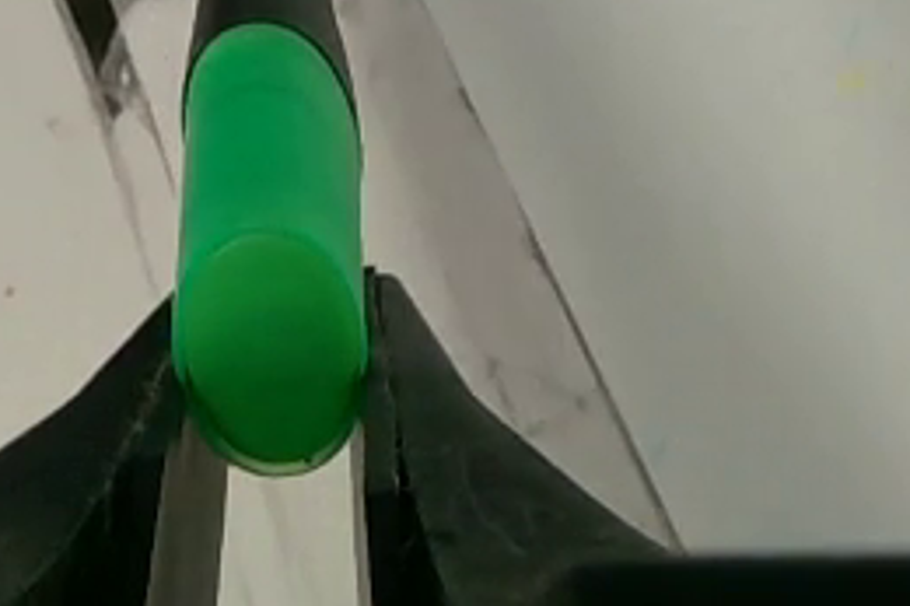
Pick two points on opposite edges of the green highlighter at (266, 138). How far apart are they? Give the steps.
True size ≈ 1.6 cm
Edge pixels: (187, 138), (358, 138)
Size in the image = 358 − 187 = 171 px
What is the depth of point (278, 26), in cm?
14.5
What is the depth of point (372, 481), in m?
0.091
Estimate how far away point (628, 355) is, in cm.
28.3
